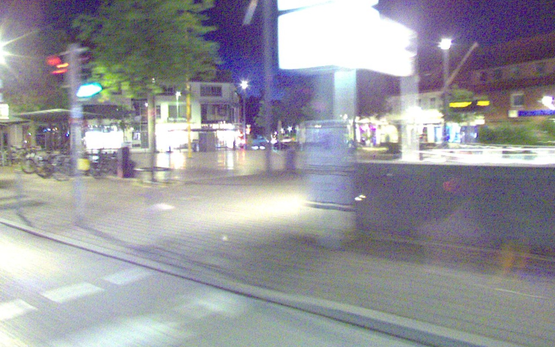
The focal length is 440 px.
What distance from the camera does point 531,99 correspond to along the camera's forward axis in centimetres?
4187

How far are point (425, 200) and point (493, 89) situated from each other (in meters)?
43.8

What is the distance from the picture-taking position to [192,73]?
42.5ft

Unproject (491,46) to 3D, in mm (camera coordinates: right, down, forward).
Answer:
(22764, -13382, 49829)

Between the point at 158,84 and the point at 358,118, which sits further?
the point at 358,118

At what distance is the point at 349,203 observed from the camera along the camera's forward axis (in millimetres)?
6469

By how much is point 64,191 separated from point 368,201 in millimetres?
9582

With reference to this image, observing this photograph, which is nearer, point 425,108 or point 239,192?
point 239,192

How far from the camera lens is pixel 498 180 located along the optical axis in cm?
558

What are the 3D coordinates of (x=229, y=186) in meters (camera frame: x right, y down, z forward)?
(-1.51, 0.40, 13.66)

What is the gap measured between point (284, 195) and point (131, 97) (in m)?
5.12

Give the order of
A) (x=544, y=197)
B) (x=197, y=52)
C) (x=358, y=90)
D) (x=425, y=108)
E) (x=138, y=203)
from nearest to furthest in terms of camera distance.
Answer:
(x=544, y=197)
(x=138, y=203)
(x=197, y=52)
(x=358, y=90)
(x=425, y=108)

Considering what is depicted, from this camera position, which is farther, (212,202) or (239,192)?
(239,192)

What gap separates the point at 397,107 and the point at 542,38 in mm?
16275

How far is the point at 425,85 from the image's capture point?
173ft

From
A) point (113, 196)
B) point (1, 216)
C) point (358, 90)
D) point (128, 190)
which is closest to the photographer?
point (1, 216)

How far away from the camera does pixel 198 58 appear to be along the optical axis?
14025 mm

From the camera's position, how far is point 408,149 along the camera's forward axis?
983 cm

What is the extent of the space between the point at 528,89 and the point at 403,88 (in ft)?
51.4

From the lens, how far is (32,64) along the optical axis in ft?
61.7

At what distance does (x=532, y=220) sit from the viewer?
214 inches

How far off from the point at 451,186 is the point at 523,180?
29.5 inches

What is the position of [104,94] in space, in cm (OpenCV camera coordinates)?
(-2540, -1122, 6118)
